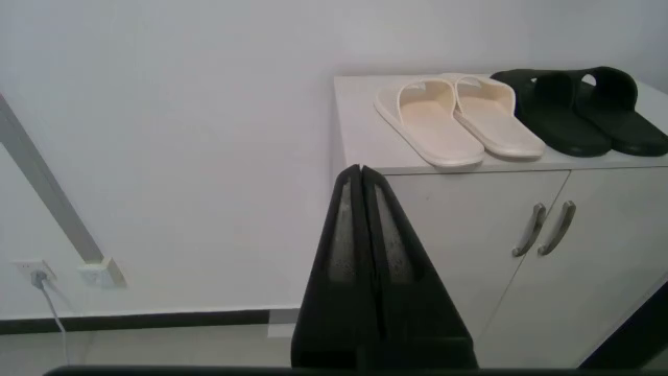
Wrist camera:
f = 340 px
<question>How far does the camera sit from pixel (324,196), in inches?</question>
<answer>23 inches</answer>
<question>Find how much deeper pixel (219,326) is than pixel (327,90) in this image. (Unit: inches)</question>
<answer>13 inches</answer>
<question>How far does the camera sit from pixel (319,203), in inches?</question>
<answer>24 inches</answer>
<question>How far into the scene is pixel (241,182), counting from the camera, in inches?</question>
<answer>22 inches</answer>
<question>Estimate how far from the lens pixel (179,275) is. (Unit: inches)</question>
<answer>27 inches</answer>
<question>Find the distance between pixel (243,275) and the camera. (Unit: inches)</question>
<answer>28 inches</answer>
